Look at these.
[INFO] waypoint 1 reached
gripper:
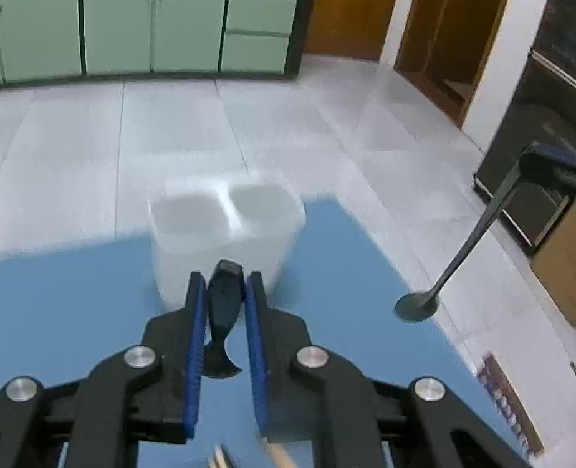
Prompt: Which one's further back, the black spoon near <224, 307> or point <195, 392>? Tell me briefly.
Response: The black spoon near <224, 307>, by depth.

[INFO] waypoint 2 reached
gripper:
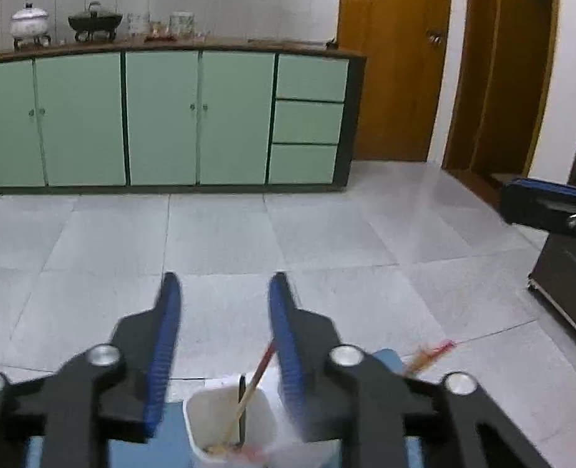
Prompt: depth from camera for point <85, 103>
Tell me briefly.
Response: About 63.0 inches from the camera.

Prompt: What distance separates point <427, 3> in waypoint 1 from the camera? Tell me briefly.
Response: Looks like 94.4 inches.

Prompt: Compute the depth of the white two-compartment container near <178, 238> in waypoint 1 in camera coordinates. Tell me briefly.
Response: 13.0 inches, roughly.

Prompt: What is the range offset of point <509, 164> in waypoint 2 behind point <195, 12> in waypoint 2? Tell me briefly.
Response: Just about 37.4 inches.

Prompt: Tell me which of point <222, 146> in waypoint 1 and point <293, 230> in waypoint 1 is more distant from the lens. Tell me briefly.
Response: That would be point <222, 146> in waypoint 1.

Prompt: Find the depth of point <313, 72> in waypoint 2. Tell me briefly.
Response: Estimated at 70.5 inches.

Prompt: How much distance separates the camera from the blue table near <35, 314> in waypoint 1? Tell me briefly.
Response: Maybe 14.0 inches.

